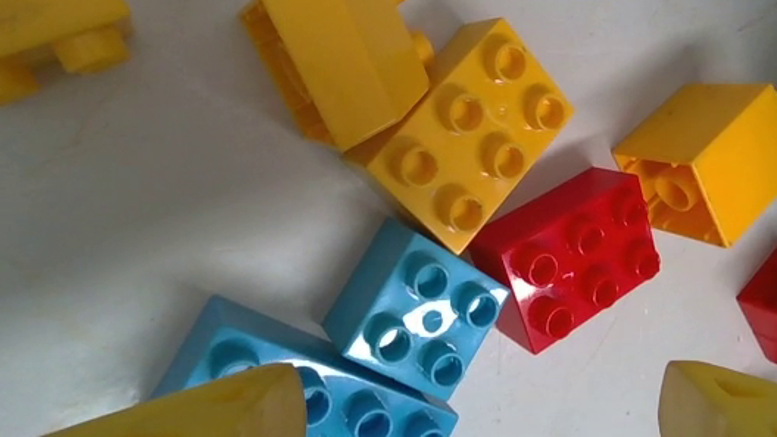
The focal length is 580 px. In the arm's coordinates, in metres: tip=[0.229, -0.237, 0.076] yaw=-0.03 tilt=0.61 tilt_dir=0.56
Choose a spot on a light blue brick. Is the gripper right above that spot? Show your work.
Light blue brick: pixel (415, 311)
Going straight down, the gripper lands at: (386, 314)
Offset right in the picture ≈ 0.007 m
Offset up in the picture ≈ -0.001 m
Picture right, in the arm's axes = (cos(yaw), sin(yaw)) = (cos(-0.03), sin(-0.03)) = (1.000, -0.030)
Picture up, in the arm's axes = (-sin(yaw), cos(yaw)) = (0.030, 1.000)
Move = offset right · picture right + offset up · picture up = 0.007 · (1.000, -0.030) + (-0.001) · (0.030, 1.000) = (0.007, -0.001) m
Goal = tip + move = (0.229, -0.237) + (0.007, -0.001) = (0.236, -0.238) m
Length of the move = √(0.007² + (-0.001)²) = 0.007 m
Lined up (within 0.02 m)? 0.007 < 0.02, so yes
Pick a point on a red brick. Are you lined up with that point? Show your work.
Red brick: pixel (580, 261)
Going straight down, the gripper lands at: (386, 314)
Offset right in the picture ≈ 0.055 m
Offset up in the picture ≈ 0.005 m
Picture right, in the arm's axes = (cos(yaw), sin(yaw)) = (cos(-0.03), sin(-0.03)) = (1.000, -0.030)
Picture up, in the arm's axes = (-sin(yaw), cos(yaw)) = (0.030, 1.000)
Move = offset right · picture right + offset up · picture up = 0.055 · (1.000, -0.030) + 0.005 · (0.030, 1.000) = (0.055, 0.003) m
Goal = tip + move = (0.229, -0.237) + (0.055, 0.003) = (0.284, -0.234) m
Length of the move = √(0.055² + 0.003²) = 0.055 m
Lined up (within 0.02 m)? 0.055 ≥ 0.02, so no
